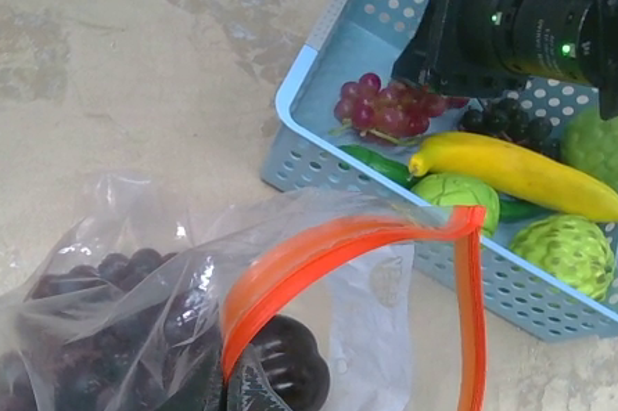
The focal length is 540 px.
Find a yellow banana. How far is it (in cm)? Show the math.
Pixel: (517, 170)
Endpoints: (519, 196), (530, 151)
Size in pixels = √((530 - 519)² + (196 - 151)²) = 46 px
True size ≈ 3.4 cm
Depth = focal length · true size / size in pixels = 540 · 3.4 / 46 = 39.9 cm
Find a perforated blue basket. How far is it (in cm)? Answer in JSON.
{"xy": [372, 17], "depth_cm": 46.6}
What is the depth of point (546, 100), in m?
0.46
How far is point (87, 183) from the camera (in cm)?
36.7
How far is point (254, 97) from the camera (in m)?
0.43
